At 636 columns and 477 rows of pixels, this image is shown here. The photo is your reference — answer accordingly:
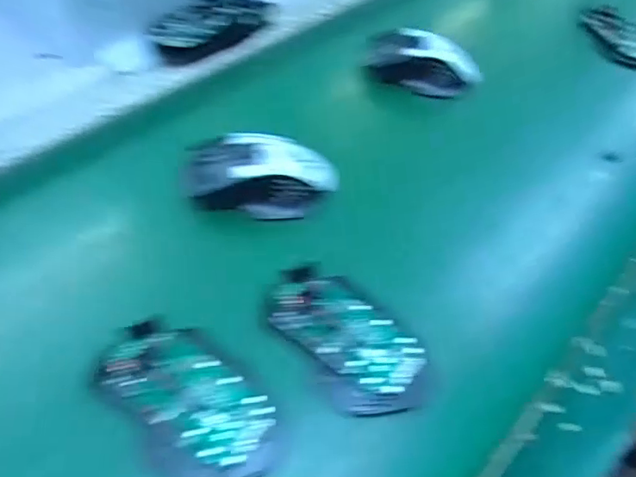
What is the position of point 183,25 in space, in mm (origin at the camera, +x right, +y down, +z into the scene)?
(-133, -210, 537)

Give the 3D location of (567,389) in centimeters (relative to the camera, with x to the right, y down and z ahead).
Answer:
(16.0, 9.7, 35.0)

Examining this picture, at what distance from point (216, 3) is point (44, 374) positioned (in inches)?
15.28

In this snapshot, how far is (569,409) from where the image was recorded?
0.340 meters

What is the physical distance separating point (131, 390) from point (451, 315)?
1.490ft

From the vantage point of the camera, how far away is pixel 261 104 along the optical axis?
1.807 ft

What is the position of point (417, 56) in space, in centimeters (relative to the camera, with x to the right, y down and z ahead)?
(9.6, -17.5, 52.3)

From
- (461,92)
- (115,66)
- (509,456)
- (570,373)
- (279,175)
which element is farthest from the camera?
(461,92)

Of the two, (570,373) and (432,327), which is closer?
(570,373)

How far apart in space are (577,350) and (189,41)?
1.416 feet

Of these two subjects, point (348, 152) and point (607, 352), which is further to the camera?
point (348, 152)

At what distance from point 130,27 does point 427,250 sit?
421mm

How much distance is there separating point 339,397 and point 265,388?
4.7 centimetres

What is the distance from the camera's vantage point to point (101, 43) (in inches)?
19.76

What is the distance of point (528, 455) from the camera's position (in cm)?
31.7

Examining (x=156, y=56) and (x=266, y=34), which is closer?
(x=156, y=56)

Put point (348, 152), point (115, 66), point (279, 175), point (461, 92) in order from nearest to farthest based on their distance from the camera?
point (279, 175), point (115, 66), point (461, 92), point (348, 152)

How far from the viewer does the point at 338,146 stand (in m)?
0.636

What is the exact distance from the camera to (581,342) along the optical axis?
37.5 cm

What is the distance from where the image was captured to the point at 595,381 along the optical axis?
353 millimetres

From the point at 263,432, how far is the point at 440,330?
403 millimetres

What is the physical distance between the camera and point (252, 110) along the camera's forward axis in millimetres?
548

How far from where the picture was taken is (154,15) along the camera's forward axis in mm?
524
